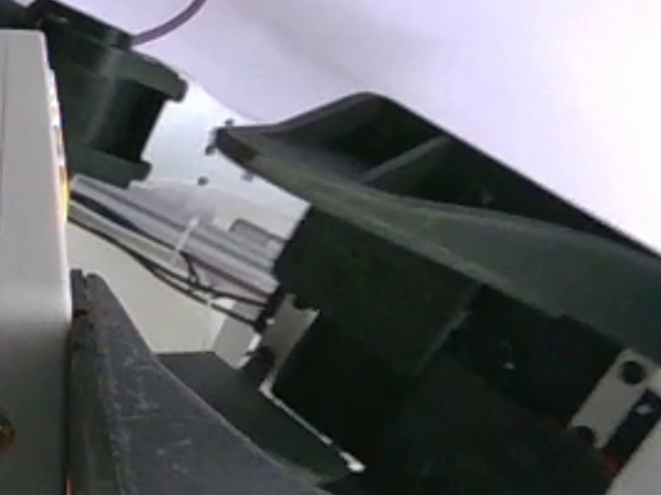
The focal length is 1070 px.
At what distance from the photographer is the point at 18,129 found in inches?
6.11

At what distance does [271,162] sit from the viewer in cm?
23.6

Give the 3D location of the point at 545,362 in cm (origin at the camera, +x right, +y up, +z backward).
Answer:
(5.3, -2.9, -30.3)

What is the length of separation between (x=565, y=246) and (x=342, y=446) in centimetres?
9.1

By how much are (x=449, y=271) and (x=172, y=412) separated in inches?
8.53

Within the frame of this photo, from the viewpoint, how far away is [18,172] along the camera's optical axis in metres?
0.144

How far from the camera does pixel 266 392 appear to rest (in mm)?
324

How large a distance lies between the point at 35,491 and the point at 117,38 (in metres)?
0.437

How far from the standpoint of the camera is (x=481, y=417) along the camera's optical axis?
303mm

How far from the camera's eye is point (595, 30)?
80.3 centimetres

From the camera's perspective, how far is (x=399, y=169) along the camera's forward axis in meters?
0.271

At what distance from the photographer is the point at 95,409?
9.7cm

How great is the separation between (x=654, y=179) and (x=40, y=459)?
0.787 m

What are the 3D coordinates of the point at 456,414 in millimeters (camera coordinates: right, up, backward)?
(31, -44, -305)

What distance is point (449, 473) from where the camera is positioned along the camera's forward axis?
0.305m

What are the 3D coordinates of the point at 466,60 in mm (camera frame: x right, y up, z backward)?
(94, 138, -827)

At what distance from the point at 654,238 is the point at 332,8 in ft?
0.967

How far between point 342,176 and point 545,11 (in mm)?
588
